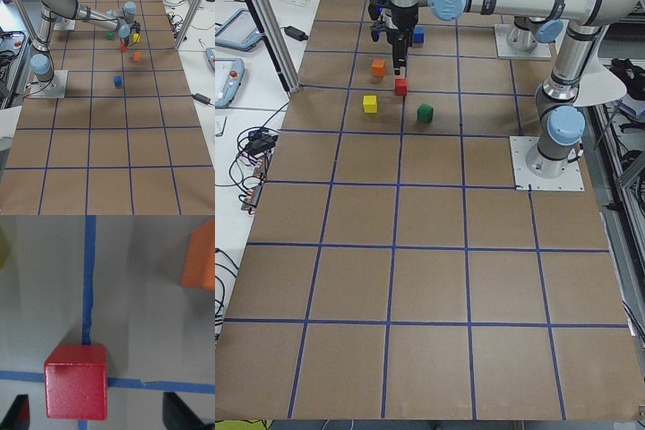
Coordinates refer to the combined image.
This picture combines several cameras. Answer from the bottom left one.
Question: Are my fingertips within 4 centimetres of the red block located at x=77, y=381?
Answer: Yes

